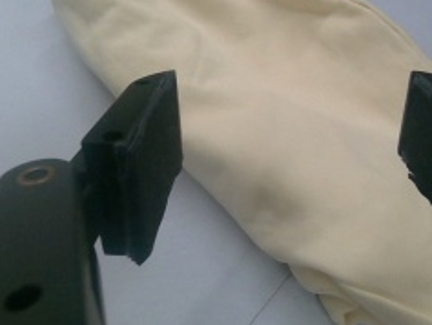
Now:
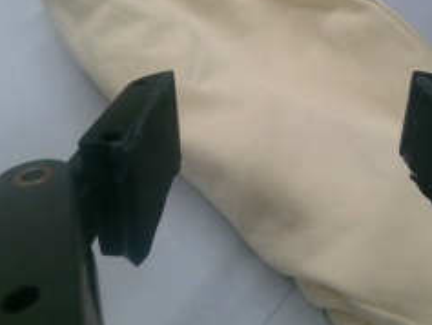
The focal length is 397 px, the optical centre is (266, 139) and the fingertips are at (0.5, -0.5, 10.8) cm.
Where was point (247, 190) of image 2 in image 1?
[246, 182]
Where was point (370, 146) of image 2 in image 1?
[366, 145]
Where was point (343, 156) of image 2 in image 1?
[337, 151]
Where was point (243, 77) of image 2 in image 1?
[242, 77]
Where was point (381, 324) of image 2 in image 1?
[372, 309]
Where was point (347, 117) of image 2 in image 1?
[341, 116]
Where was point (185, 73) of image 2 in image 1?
[187, 74]
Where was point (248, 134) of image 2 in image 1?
[247, 129]
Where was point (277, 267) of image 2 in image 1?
[274, 254]
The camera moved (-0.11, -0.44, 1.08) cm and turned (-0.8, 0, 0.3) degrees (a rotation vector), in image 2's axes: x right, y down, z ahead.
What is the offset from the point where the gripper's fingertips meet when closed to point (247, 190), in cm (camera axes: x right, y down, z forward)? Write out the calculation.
In image 1: (246, 182)
Lens distortion: small
With the camera's turn undone = (246, 182) rotated by (0.8, 0, -0.3) degrees = (246, 177)
Parallax in y = 177 - 190 = -13 px
Pixels from centre = 177 - 139 = 38 px
Depth = (focal length * move down - pixels from centre * move ahead) / parallax = (397 * (-0.44) - 38 * 1.08) / (-13) = (-174.68 - 41.04) / (-13) = -215.72 / (-13) = 16.6 cm
Right of the camera = (x - centre x) * depth / focal length = (247 - 266) * 16.6 / 397 = -0.8 cm
Down from the camera = (y - centre y) * depth / focal length = (190 - 139) * 16.6 / 397 = 2.1 cm
From the fingertips = (right, down, depth) - fingertips = (-0.8, 2.1, 16.6) - (0.5, -0.5, 10.8) = (-1.3, 2.6, 5.8) cm
Between the fingers? no
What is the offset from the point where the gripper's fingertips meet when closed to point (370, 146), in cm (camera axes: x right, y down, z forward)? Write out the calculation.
In image 1: (366, 145)
Lens distortion: small
With the camera's turn undone = (366, 145) rotated by (0.8, 0, -0.3) degrees = (366, 139)
Parallax in y = 139 - 146 = -7 px, too small to triangulate
Depth by eye: about 19.4 cm
Right of the camera = (x - centre x) * depth / focal length = (370 - 266) * 19.4 / 397 = 5.1 cm
Down from the camera = (y - centre y) * depth / focal length = (146 - 139) * 19.4 / 397 = 0.3 cm
From the fingertips = (right, down, depth) - fingertips = (5.1, 0.3, 19.4) - (0.5, -0.5, 10.8) = (4.6, 0.8, 8.6) cm
Between the fingers? no
